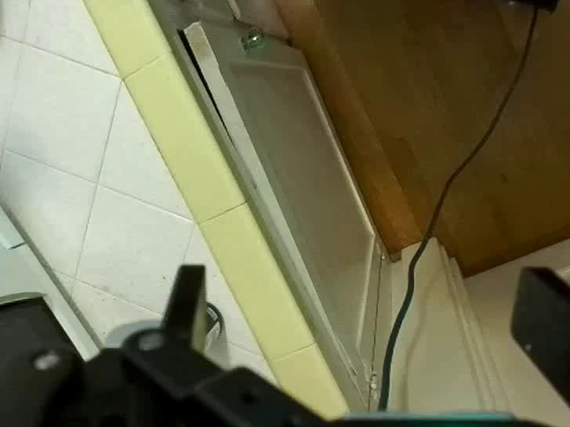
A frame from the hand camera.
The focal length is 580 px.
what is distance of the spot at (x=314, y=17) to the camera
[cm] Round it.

135

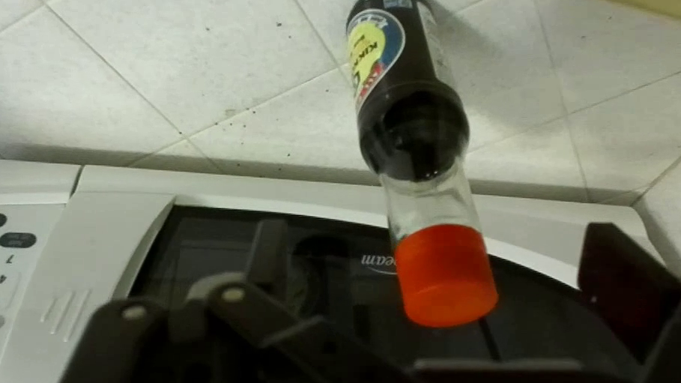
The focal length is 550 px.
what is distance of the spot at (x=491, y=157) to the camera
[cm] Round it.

39

